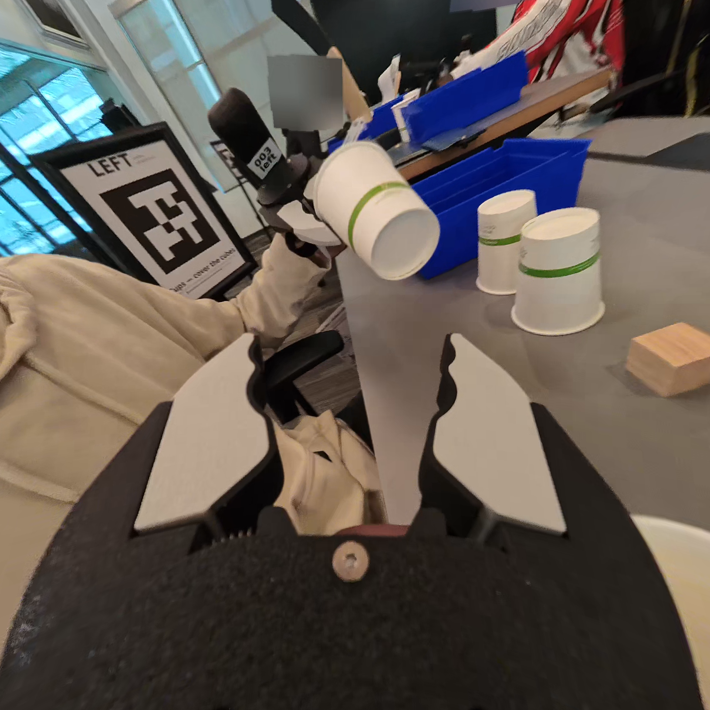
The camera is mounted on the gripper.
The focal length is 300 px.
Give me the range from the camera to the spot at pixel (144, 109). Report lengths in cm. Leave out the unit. 374.5
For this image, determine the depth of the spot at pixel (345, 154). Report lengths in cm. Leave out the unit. 26.3
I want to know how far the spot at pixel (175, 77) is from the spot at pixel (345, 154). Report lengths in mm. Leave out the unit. 5492
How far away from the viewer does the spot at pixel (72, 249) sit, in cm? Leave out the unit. 401.6
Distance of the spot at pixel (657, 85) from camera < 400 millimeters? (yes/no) No
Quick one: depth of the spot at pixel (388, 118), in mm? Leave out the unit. 1566
